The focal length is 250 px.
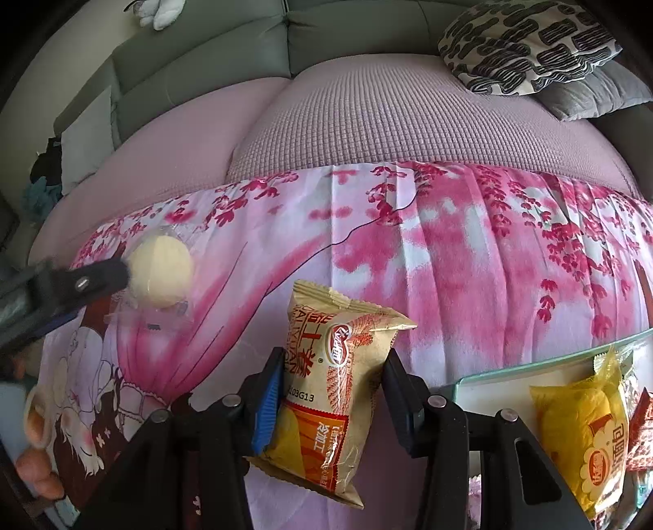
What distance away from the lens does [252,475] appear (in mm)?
110

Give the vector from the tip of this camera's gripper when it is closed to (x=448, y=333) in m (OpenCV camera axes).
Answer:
(0.065, -0.011, 0.000)

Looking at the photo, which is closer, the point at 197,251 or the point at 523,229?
the point at 523,229

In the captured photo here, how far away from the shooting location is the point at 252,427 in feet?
0.22

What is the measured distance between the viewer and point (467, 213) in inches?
6.46

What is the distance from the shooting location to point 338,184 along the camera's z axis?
20.1cm

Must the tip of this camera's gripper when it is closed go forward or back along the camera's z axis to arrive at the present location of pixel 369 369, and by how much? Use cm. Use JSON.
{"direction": "back", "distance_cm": 3.0}

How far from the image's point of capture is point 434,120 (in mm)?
225

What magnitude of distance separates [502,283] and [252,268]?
17.1cm

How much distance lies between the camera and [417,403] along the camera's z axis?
0.242 ft

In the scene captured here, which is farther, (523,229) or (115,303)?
(115,303)

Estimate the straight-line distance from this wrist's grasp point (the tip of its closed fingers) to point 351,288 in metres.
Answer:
0.04

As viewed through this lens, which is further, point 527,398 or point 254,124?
point 254,124

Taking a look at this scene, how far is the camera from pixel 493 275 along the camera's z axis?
0.14 metres

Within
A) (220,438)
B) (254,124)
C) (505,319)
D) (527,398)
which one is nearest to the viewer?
(220,438)

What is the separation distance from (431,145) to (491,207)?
9.9cm

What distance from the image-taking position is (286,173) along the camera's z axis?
0.22 metres

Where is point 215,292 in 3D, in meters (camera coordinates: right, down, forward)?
(-0.085, 0.003, 0.171)

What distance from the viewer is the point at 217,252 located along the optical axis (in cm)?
18.8

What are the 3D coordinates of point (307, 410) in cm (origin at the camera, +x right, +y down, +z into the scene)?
(-0.9, 4.7, 8.7)

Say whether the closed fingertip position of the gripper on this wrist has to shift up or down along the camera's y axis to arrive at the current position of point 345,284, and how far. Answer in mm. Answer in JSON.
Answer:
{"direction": "up", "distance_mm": 38}

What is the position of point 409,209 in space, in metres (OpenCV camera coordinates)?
(0.058, -0.059, 0.175)

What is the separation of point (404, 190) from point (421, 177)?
0.03m

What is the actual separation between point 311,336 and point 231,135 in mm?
421

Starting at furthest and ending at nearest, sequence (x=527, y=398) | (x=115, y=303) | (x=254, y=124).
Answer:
(x=254, y=124) > (x=115, y=303) > (x=527, y=398)

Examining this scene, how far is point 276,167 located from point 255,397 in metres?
0.25

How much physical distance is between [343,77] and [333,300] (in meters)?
0.46
